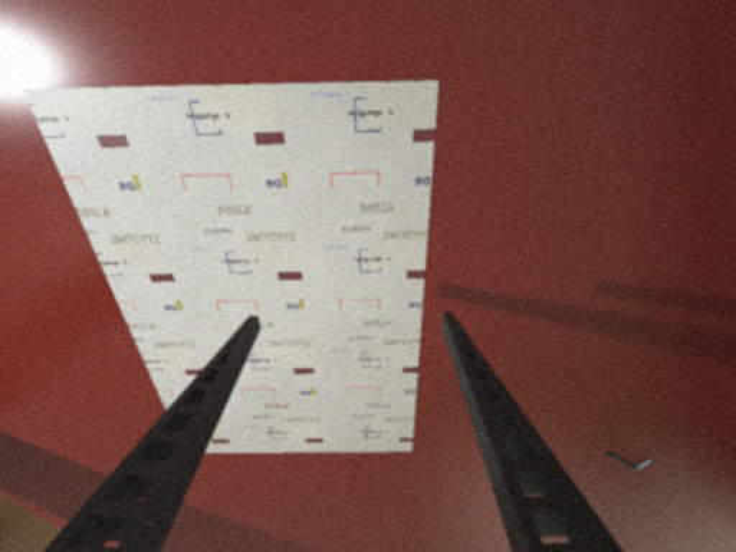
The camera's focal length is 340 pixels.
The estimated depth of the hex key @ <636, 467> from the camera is 323 millimeters.
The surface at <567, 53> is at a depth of 166 millimeters.
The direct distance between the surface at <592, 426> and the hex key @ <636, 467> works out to 79 millimeters.
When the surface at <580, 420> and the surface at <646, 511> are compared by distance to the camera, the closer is the surface at <580, 420>.
